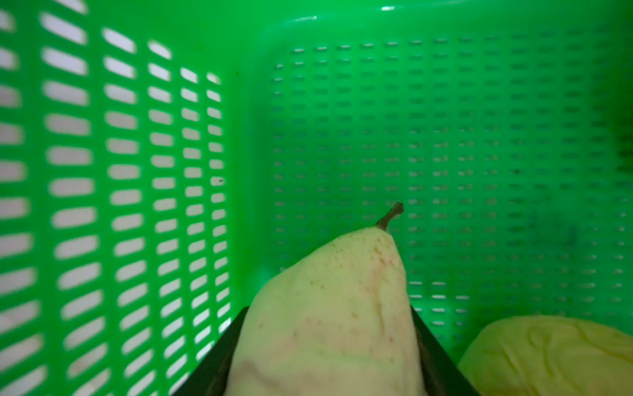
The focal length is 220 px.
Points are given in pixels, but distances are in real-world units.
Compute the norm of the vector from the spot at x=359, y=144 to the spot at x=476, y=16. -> Looks like 8.1 centimetres.
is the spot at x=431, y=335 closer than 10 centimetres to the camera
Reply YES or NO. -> YES
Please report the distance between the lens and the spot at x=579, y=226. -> Around 11.3 centimetres.
